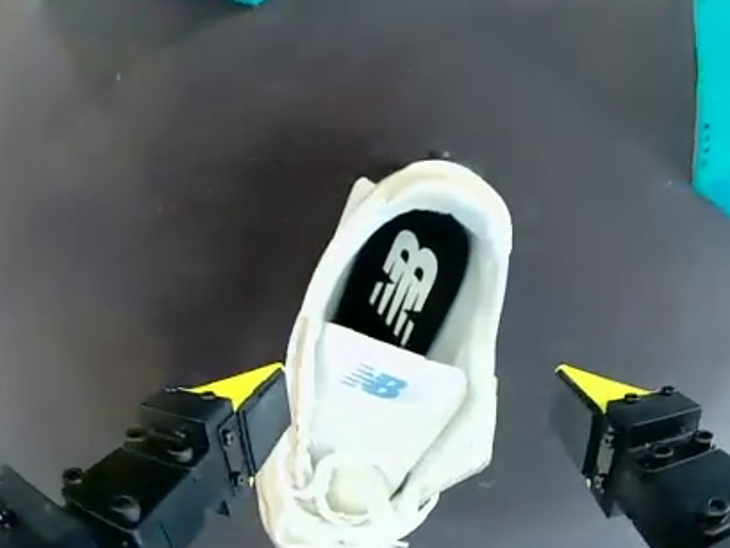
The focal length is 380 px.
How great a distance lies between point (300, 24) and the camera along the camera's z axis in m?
0.23

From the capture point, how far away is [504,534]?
26.4 centimetres

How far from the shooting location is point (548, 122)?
0.24m

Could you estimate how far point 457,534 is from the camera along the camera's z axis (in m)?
0.26

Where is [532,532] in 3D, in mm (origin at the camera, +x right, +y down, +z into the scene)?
(142, 249, 265)

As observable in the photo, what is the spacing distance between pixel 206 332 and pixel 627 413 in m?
0.25

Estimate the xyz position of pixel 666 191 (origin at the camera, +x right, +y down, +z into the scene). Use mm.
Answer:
(260, -66, 244)

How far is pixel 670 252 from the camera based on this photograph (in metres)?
0.25

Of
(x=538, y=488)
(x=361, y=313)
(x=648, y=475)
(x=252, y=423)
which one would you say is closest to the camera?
(x=648, y=475)

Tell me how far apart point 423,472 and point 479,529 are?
0.19 metres

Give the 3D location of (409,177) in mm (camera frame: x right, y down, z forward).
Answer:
(17, -37, 139)

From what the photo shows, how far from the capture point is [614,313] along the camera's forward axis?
25.1 cm

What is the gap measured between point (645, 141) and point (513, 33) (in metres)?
0.15

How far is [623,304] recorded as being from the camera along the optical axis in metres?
0.25

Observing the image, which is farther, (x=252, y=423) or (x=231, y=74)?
(x=231, y=74)

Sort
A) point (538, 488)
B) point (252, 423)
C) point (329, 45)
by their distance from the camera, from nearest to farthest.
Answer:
1. point (252, 423)
2. point (329, 45)
3. point (538, 488)

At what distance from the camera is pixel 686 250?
0.815 ft

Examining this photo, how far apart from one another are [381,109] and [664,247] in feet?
0.87

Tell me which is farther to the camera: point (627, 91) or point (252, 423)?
point (627, 91)

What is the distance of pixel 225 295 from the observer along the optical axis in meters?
0.25

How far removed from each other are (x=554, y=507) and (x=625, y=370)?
0.14 m

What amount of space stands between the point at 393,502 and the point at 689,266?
318 millimetres

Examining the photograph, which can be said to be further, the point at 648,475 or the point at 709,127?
the point at 709,127
